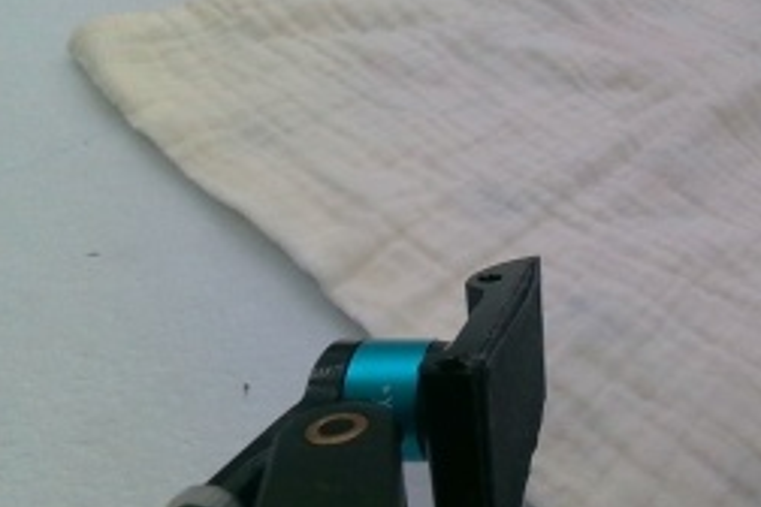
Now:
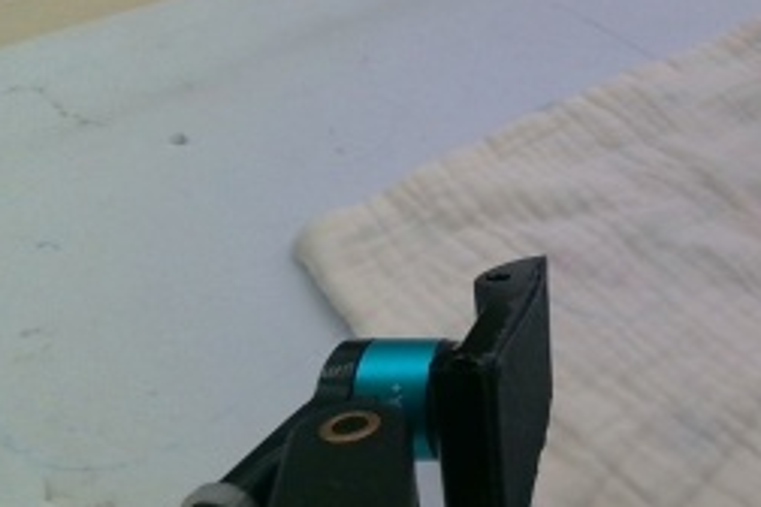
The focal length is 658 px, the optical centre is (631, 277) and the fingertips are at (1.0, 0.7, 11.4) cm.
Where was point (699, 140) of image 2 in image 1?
out of view
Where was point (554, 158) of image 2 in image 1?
out of view
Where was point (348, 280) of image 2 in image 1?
[128, 74]
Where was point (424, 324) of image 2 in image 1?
[217, 116]
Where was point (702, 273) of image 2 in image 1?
[529, 73]
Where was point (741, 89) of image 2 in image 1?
out of view
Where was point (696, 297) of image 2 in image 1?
[520, 94]
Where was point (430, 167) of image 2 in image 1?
out of view
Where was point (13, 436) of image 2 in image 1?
out of view
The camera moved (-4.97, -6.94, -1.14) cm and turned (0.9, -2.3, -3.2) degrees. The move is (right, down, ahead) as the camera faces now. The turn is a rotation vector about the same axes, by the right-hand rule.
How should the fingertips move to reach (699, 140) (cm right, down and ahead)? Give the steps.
In image 1: out of view, so can't triangulate
Depth: about 29.7 cm
Right of the camera = (x - centre x) * depth / focal length = (699 - 631) * 29.7 / 658 = 3.1 cm
Down from the camera = (y - centre y) * depth / focal length = (140 - 277) * 29.7 / 658 = -6.2 cm
From the fingertips = (right, down, depth) - fingertips = (3.1, -6.2, 29.7) - (1.0, 0.7, 11.4) = (2.1, -6.9, 18.3) cm
Between the fingers? no
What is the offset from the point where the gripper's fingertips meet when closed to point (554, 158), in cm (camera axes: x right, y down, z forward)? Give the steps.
In image 1: out of view, so can't triangulate
Depth: about 27.5 cm
Right of the camera = (x - centre x) * depth / focal length = (554 - 631) * 27.5 / 658 = -3.2 cm
Down from the camera = (y - centre y) * depth / focal length = (158 - 277) * 27.5 / 658 = -5.0 cm
From the fingertips = (right, down, depth) - fingertips = (-3.2, -5.0, 27.5) - (1.0, 0.7, 11.4) = (-4.2, -5.7, 16.1) cm
Between the fingers? no
